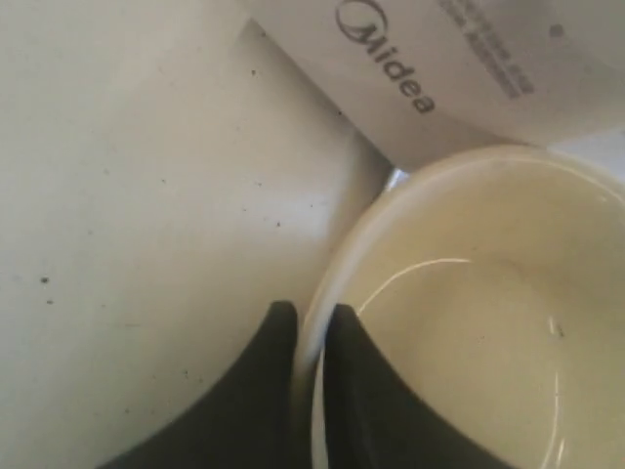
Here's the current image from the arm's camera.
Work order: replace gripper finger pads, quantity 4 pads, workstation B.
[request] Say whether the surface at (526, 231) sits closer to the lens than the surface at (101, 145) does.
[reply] no
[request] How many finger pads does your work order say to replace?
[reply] 4 pads
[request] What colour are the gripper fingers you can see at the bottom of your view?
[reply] Dark grey or black
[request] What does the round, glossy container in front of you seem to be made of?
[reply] It seems to be made of smooth plastic or glazed ceramic.
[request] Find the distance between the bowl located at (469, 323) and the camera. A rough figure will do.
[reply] 16 centimeters
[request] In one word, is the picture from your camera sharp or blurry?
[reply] Blurry
